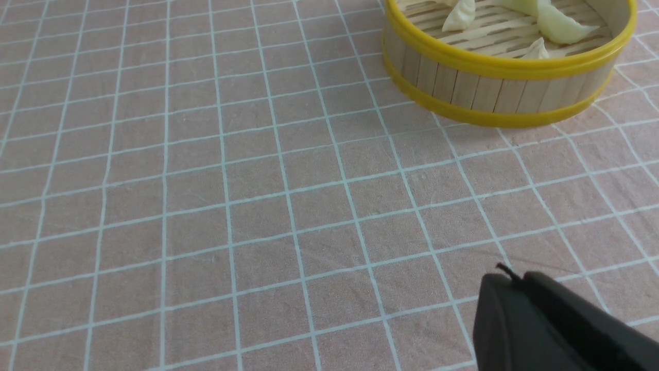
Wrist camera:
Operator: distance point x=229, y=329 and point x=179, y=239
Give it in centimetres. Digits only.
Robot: 8.5
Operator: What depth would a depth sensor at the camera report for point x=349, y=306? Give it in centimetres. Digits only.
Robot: 31.4
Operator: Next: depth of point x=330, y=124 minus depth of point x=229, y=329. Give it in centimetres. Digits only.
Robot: 11.2
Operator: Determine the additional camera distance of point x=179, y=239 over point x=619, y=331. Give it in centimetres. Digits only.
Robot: 26.7
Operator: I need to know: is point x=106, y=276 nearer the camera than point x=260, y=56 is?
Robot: Yep
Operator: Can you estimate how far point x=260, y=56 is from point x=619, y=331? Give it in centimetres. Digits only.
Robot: 45.1
